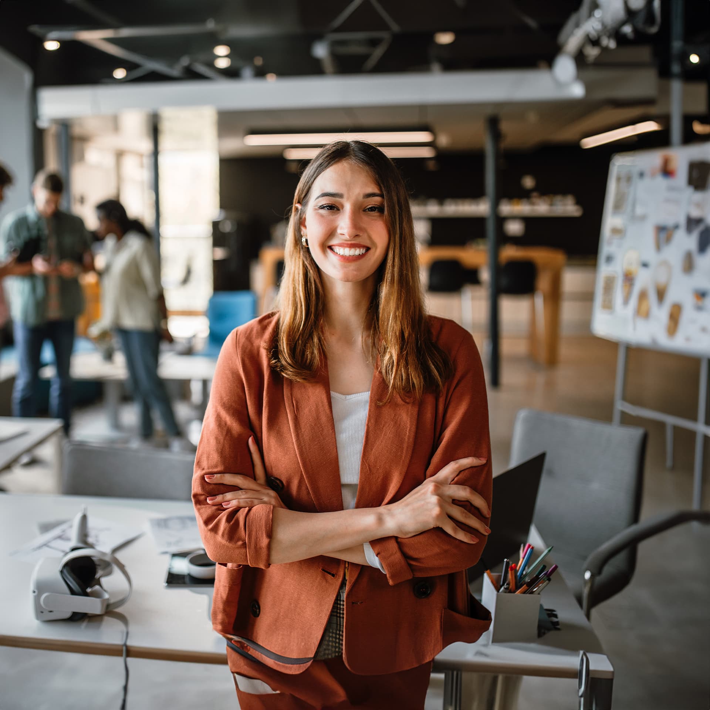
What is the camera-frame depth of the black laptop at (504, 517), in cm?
153.0
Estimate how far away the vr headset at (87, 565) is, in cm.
135.4
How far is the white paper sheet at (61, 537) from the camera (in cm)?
170.9
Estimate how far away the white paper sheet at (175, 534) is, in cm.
176.5
